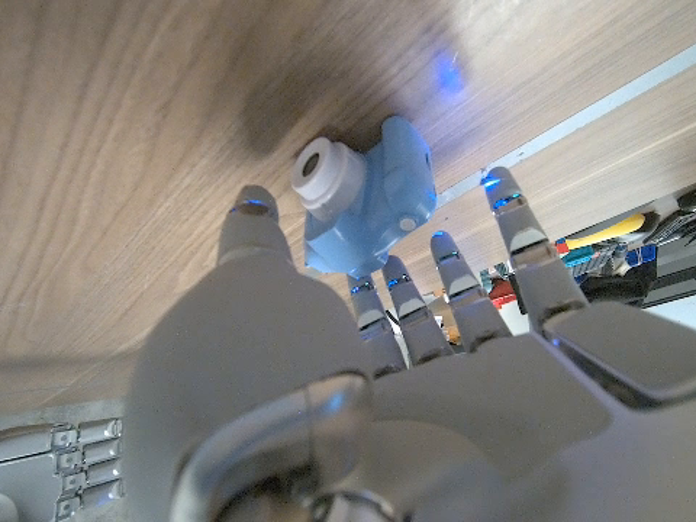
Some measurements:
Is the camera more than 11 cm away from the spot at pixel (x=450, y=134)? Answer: yes
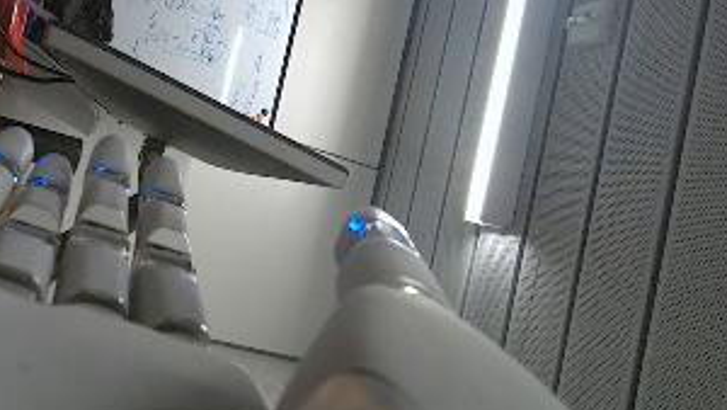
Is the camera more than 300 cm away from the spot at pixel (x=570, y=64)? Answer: no
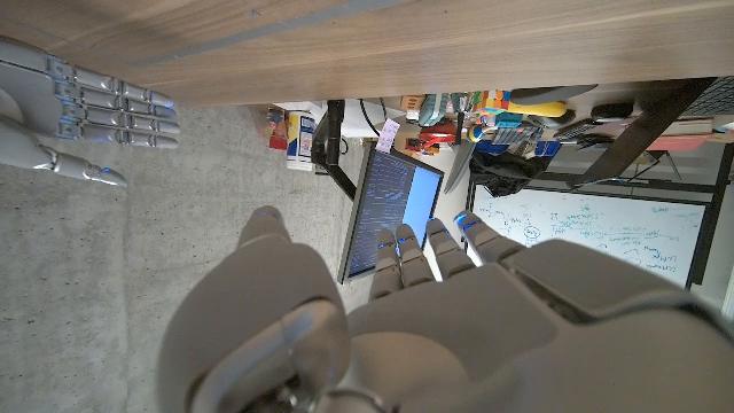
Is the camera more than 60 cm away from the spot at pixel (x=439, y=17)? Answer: no
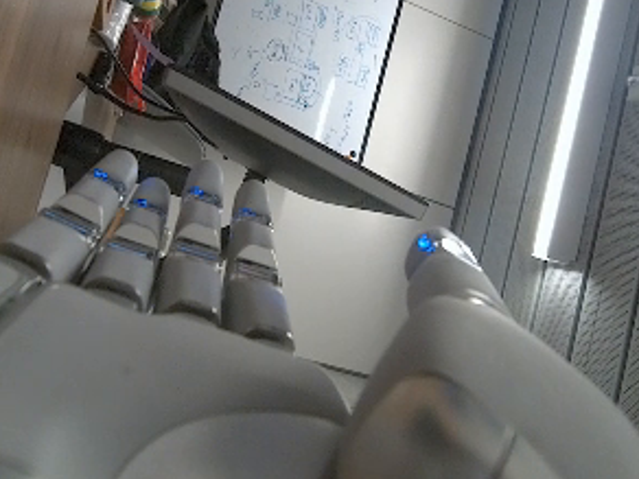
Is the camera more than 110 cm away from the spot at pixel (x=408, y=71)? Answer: yes
